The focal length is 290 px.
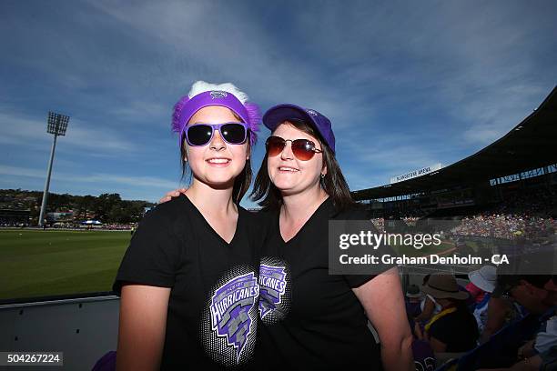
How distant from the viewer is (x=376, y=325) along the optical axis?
1.69m

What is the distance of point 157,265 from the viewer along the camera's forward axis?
1.33m

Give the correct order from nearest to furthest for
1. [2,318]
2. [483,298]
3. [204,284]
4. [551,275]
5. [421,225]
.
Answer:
[204,284]
[551,275]
[2,318]
[483,298]
[421,225]

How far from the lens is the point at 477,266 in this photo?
27.7ft

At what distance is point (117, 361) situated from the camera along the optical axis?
128 centimetres

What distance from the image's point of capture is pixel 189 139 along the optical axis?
175cm

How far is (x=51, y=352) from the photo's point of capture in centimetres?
426

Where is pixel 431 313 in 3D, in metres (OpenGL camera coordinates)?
(2.91, -2.43, -5.45)

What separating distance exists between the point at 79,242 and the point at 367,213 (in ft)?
112

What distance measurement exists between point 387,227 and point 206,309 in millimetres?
34157

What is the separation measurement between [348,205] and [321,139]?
528mm

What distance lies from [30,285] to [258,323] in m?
12.8

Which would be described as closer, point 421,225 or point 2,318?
point 2,318

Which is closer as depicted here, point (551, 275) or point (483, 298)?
point (551, 275)

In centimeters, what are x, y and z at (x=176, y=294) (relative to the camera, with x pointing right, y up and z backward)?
(-52, -55, -146)

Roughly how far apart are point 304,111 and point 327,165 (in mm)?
463

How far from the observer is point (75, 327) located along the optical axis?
453 centimetres

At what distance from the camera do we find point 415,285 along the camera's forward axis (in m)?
6.38

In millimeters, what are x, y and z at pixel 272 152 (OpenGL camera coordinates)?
(-46, 256, -2217)

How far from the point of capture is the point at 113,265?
604 inches

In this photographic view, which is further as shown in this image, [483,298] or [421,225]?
[421,225]

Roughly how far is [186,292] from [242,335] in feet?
1.60

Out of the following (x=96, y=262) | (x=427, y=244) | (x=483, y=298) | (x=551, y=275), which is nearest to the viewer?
(x=551, y=275)
